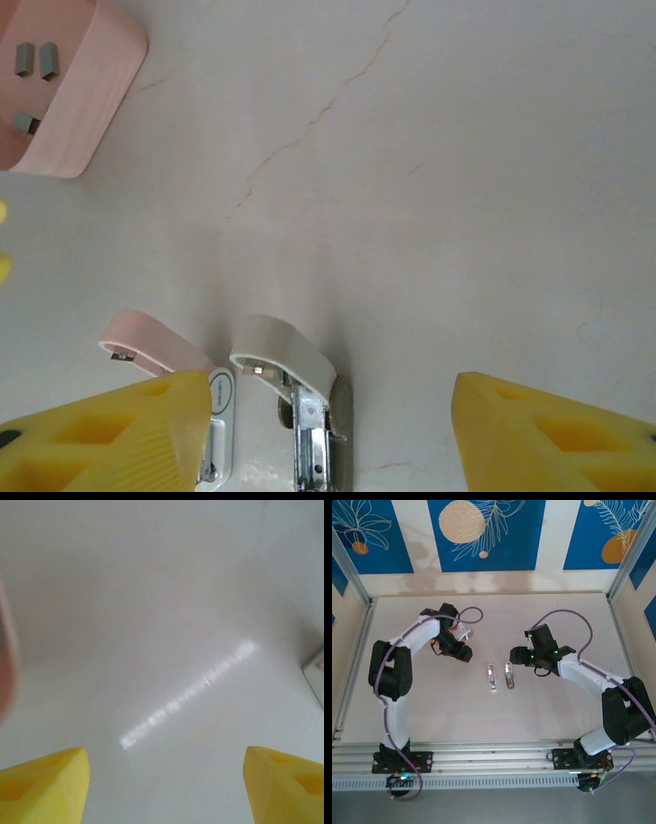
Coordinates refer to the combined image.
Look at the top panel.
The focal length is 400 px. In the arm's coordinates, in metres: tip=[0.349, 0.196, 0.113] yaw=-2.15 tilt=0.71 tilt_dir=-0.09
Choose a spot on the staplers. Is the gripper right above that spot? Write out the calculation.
Staplers: pixel (293, 363)
Spot straight below the gripper: (410, 348)
Offset right in the picture ≈ -0.029 m
Offset up in the picture ≈ -0.001 m
Picture right, in the arm's axes = (cos(yaw), sin(yaw)) = (cos(-2.15), sin(-2.15)) = (-0.547, -0.837)
Picture up, in the arm's axes = (-sin(yaw), cos(yaw)) = (0.837, -0.547)
Move = offset right × picture right + offset up × picture up = -0.029 × (-0.547, -0.837) + (-0.001) × (0.837, -0.547) = (0.015, 0.025) m
Target = tip + move = (0.349, 0.196) + (0.015, 0.025) = (0.364, 0.221) m
Length of the move = √(0.015² + 0.025²) = 0.029 m
Lined up (within 0.02 m)? 0.029 ≥ 0.02, so no
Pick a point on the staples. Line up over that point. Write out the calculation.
Staples: pixel (24, 60)
Spot straight below the gripper: (410, 348)
Offset right in the picture ≈ -0.298 m
Offset up in the picture ≈ 0.210 m
Picture right, in the arm's axes = (cos(yaw), sin(yaw)) = (cos(-2.15), sin(-2.15)) = (-0.547, -0.837)
Picture up, in the arm's axes = (-sin(yaw), cos(yaw)) = (0.837, -0.547)
Move = offset right × picture right + offset up × picture up = -0.298 × (-0.547, -0.837) + 0.210 × (0.837, -0.547) = (0.339, 0.135) m
Target = tip + move = (0.349, 0.196) + (0.339, 0.135) = (0.688, 0.331) m
Length of the move = √(0.339² + 0.135²) = 0.365 m
Already lined up (within 0.02 m)? 0.365 ≥ 0.02, so no
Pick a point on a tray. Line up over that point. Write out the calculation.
Tray: pixel (91, 111)
Spot straight below the gripper: (410, 348)
Offset right in the picture ≈ -0.214 m
Offset up in the picture ≈ 0.150 m
Picture right, in the arm's axes = (cos(yaw), sin(yaw)) = (cos(-2.15), sin(-2.15)) = (-0.547, -0.837)
Picture up, in the arm's axes = (-sin(yaw), cos(yaw)) = (0.837, -0.547)
Move = offset right × picture right + offset up × picture up = -0.214 × (-0.547, -0.837) + 0.150 × (0.837, -0.547) = (0.243, 0.097) m
Target = tip + move = (0.349, 0.196) + (0.243, 0.097) = (0.592, 0.293) m
Length of the move = √(0.243² + 0.097²) = 0.262 m
Already lined up (within 0.02 m)? 0.262 ≥ 0.02, so no
